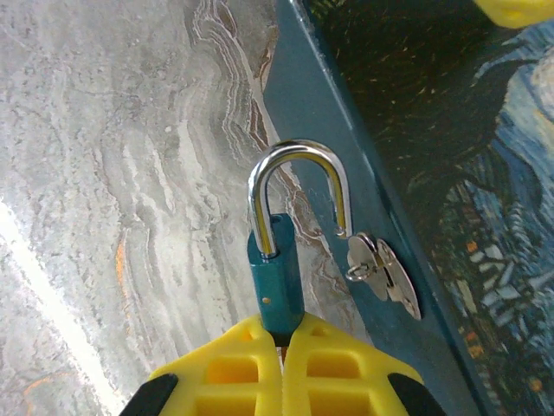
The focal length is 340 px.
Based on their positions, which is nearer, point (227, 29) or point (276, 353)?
point (276, 353)

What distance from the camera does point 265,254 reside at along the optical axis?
0.076 meters

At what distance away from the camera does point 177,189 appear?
0.467 ft

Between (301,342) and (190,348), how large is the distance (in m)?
0.080

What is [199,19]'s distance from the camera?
0.489 feet

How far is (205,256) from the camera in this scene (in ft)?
0.466

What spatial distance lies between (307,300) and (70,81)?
5.35 inches

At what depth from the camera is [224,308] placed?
5.57 inches

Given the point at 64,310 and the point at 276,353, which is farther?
the point at 64,310

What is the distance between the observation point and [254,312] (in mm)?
143

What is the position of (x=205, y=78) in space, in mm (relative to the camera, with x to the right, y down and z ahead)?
(-32, -56, 147)

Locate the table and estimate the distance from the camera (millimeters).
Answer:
(130, 173), 140 millimeters

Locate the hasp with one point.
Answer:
[385, 269]

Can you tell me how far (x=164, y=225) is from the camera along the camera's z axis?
0.461 feet

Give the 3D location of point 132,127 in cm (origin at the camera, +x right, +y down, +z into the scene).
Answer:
(-6.1, -3.3, 14.1)

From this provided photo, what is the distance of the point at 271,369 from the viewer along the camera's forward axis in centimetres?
6.6

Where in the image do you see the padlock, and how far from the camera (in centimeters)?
(275, 277), 7.7 centimeters

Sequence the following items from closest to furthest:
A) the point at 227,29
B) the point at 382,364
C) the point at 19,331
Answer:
1. the point at 382,364
2. the point at 19,331
3. the point at 227,29

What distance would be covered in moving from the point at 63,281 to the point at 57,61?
3.54 inches

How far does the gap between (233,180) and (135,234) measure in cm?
4.6
